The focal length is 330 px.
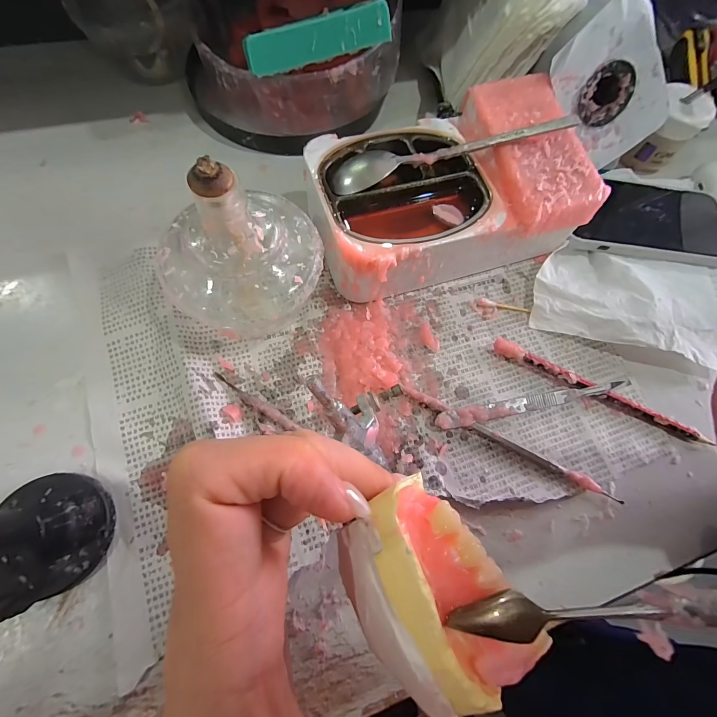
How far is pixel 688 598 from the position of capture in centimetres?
6.9

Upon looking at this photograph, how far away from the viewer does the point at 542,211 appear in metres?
0.22

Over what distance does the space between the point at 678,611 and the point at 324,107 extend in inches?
13.93

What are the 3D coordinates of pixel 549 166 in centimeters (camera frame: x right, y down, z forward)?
(13.0, -13.1, 22.8)

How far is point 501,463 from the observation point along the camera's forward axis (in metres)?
0.22

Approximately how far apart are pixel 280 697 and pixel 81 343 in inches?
9.29

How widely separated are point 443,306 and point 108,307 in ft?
0.79

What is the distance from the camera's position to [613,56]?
0.25m

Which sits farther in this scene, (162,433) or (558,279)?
(558,279)

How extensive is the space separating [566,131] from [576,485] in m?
0.24

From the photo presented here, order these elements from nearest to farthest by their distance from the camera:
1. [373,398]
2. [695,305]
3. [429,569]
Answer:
[429,569] < [373,398] < [695,305]

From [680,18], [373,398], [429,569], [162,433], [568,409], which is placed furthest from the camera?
[680,18]

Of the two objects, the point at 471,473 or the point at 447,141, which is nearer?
the point at 471,473

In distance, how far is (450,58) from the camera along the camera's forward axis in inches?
12.57

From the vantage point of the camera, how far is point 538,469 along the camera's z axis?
0.719 feet

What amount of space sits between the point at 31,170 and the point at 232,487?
1.190 ft

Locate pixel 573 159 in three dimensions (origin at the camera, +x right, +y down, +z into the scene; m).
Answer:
(0.148, -0.137, 0.231)

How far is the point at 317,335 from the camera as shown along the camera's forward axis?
0.771 ft

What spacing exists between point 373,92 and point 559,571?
0.39 meters

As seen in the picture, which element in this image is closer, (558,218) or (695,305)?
(558,218)

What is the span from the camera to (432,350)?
24.1cm

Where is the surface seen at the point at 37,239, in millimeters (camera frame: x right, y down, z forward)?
(-244, -91, 255)

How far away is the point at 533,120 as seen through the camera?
0.24 m
